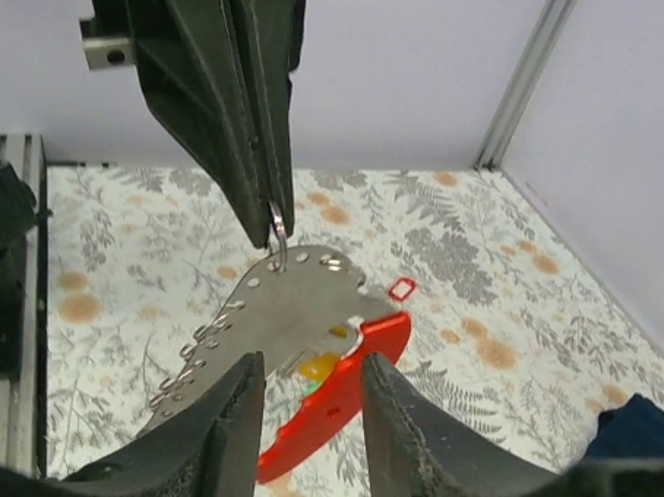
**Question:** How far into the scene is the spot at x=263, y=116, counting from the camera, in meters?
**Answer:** 0.168

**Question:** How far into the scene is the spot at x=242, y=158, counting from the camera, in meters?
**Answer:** 0.167

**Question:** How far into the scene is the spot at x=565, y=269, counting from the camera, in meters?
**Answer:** 0.812

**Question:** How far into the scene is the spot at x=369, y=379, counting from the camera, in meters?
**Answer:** 0.126

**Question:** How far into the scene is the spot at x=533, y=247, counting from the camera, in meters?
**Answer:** 0.835

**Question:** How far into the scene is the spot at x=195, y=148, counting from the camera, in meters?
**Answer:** 0.196

